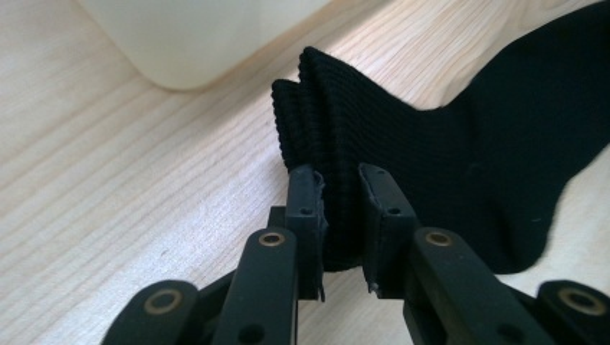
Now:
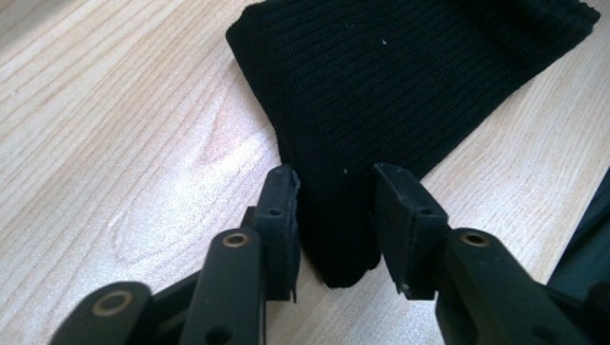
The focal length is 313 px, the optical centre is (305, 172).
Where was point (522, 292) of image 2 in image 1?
on the gripper
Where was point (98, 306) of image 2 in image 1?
on the gripper
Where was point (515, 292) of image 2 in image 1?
on the gripper
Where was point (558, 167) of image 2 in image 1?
out of view
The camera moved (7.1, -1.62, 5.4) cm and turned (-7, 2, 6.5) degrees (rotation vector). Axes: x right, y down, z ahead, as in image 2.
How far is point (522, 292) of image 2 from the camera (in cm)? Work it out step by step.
In image 1: it moves with the camera, so can't triangulate
Depth by eye: about 5.3 cm
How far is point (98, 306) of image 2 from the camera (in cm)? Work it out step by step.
In image 1: it moves with the camera, so can't triangulate
Depth by eye: about 5.3 cm
